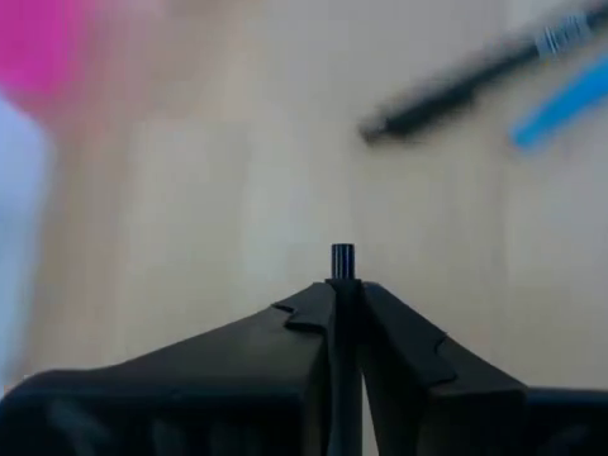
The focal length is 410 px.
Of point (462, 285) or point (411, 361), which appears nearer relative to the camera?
point (411, 361)

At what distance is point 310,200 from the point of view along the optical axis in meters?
0.15

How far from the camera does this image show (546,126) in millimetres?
141

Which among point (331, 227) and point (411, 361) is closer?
point (411, 361)

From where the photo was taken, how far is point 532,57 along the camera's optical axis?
0.478 ft

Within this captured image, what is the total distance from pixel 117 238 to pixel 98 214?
0.01 m

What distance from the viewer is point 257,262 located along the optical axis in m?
0.15

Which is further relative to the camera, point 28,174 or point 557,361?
point 28,174

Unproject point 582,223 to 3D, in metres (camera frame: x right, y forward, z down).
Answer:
(0.089, 0.134, -0.001)

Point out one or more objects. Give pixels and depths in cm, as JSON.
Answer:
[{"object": "slim black pen", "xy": [341, 259], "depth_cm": 10.6}]

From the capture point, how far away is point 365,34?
15.9 cm

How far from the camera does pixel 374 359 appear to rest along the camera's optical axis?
7.8 centimetres

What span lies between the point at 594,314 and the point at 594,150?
54mm

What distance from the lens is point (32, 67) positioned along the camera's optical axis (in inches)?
6.63

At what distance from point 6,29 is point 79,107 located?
1.96 inches

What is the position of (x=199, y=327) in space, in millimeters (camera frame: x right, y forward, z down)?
(-37, 145, 36)

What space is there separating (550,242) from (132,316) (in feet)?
0.48

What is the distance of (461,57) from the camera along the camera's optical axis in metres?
0.15
